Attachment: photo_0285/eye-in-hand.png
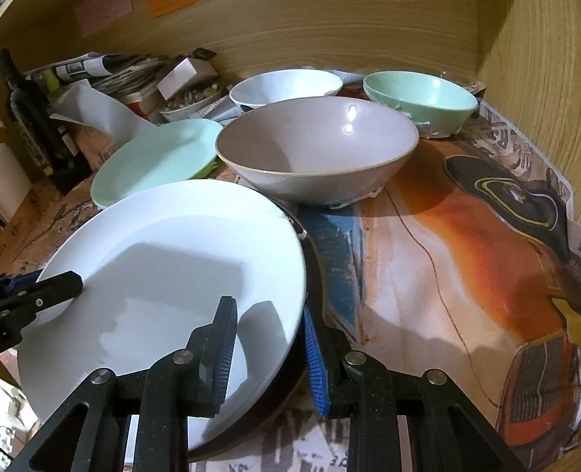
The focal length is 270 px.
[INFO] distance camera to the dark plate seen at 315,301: 110mm
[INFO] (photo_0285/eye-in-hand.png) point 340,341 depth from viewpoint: 88mm
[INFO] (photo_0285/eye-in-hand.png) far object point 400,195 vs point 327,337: point 400,195
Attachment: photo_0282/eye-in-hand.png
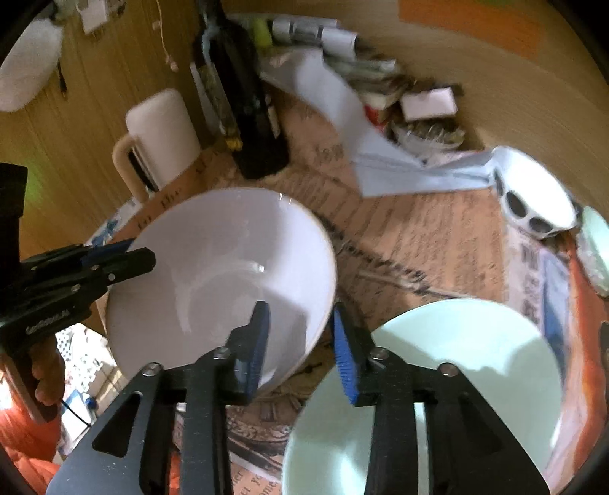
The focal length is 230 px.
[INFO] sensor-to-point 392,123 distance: 261mm
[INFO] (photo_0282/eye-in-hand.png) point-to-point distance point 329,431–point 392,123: 331mm
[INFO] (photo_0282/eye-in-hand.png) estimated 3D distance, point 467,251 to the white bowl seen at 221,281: 223mm
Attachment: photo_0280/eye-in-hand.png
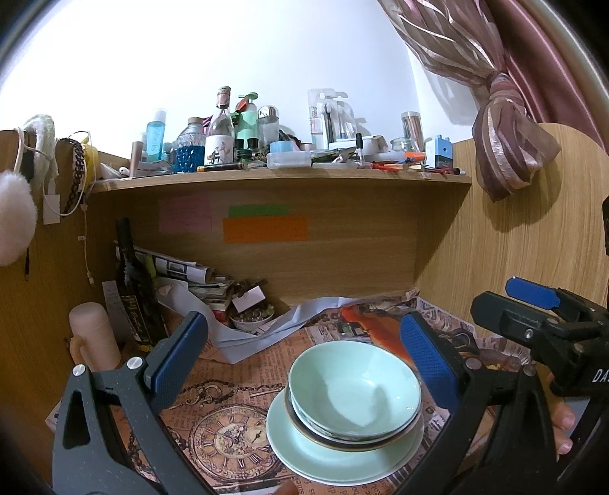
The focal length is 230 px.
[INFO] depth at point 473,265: 405mm
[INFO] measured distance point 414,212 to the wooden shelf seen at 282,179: 447mm
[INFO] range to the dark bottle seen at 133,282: 309mm
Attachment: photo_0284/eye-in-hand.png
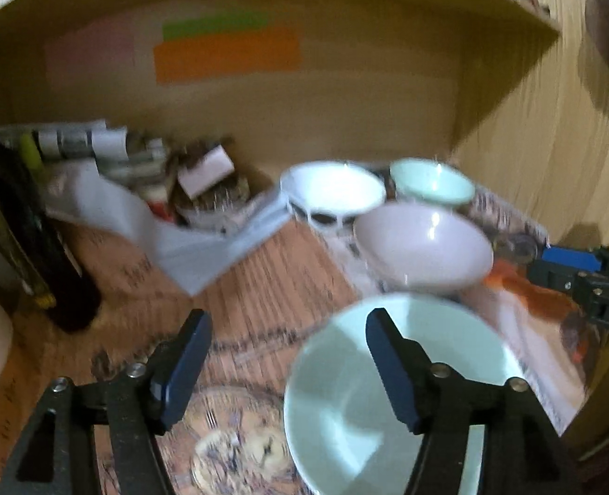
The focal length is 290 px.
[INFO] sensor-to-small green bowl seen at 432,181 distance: 464mm
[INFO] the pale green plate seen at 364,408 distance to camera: 186mm
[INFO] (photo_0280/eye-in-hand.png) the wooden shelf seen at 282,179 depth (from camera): 369mm
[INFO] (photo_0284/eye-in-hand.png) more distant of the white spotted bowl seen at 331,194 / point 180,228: the white spotted bowl seen at 331,194
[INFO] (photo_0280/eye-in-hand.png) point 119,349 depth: 313mm
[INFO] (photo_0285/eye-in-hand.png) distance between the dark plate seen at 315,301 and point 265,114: 203mm
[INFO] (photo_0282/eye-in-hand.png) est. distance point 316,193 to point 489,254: 193mm
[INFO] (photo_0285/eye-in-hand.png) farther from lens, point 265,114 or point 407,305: point 265,114
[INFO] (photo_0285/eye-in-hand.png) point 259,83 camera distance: 352mm
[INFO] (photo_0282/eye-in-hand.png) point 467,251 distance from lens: 180mm
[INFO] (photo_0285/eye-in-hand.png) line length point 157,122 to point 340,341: 419mm
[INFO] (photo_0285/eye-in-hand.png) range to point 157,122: 367mm
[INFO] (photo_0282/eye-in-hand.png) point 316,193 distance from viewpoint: 248mm
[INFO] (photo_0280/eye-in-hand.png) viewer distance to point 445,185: 478mm
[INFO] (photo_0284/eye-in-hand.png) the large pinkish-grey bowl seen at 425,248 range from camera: 338mm
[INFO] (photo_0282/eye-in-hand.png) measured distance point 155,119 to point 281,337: 268mm
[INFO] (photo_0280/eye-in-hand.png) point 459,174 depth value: 395mm
